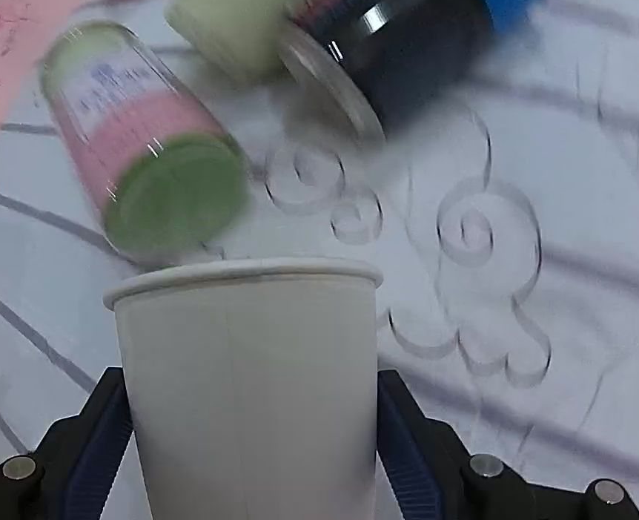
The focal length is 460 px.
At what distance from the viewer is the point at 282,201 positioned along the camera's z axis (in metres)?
0.20

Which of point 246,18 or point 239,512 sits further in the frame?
point 246,18

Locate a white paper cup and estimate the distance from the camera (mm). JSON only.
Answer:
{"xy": [250, 438], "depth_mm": 91}

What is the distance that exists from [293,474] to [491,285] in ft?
0.32

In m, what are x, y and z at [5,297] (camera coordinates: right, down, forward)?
(-0.202, 0.024, 0.245)

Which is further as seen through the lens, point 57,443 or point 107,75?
point 107,75

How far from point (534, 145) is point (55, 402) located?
25.8 centimetres

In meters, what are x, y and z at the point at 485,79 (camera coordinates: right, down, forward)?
(0.075, -0.078, 0.180)

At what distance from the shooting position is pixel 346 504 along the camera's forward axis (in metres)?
0.10

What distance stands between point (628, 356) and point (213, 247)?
176mm

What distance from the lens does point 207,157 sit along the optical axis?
0.546 ft

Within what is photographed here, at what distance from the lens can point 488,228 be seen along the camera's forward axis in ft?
0.53

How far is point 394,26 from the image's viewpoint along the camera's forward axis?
14.2 cm

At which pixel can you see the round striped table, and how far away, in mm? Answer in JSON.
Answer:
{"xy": [628, 349], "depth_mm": 131}

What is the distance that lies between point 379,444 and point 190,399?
0.05m

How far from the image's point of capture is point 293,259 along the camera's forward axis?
0.306ft

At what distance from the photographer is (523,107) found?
0.17m

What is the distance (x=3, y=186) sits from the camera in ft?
0.94

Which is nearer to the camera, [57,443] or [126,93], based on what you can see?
[57,443]
